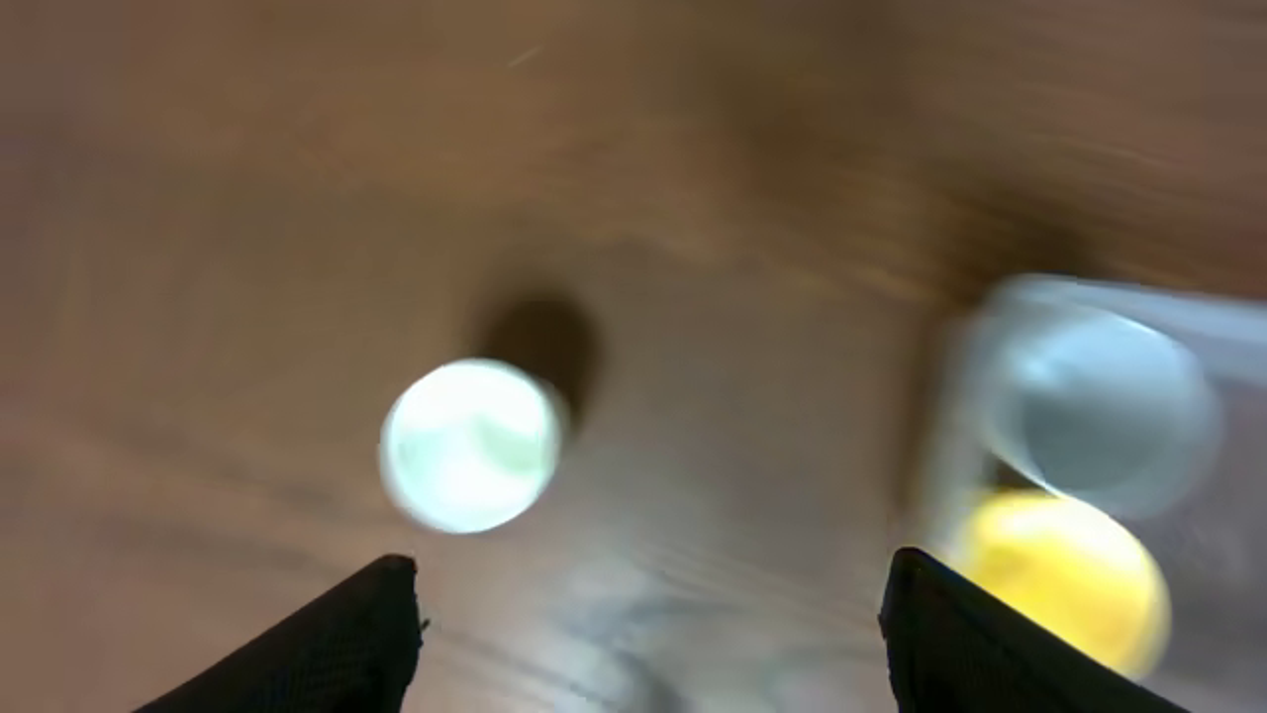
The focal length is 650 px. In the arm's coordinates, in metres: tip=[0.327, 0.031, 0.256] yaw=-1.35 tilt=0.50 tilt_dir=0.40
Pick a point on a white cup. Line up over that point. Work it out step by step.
White cup: pixel (1097, 397)
Where the gripper would land: (684, 436)
Gap right in the picture ≈ 0.191 m
Gap up in the picture ≈ 0.025 m
Picture right, in the arm's axes = (cos(yaw), sin(yaw)) = (cos(-1.35), sin(-1.35)) = (0.219, -0.976)
Picture up, in the arm's axes = (-sin(yaw), cos(yaw)) = (0.976, 0.219)
Move = gap right × picture right + gap up × picture up = 0.191 × (0.219, -0.976) + 0.025 × (0.976, 0.219) = (0.066, -0.181) m
Target = tip + move = (0.327, 0.031) + (0.066, -0.181) = (0.393, -0.150) m
Distance to move = √(0.066² + (-0.181)²) = 0.193 m
Lined up already (within 0.02 m)? 0.193 ≥ 0.02, so no
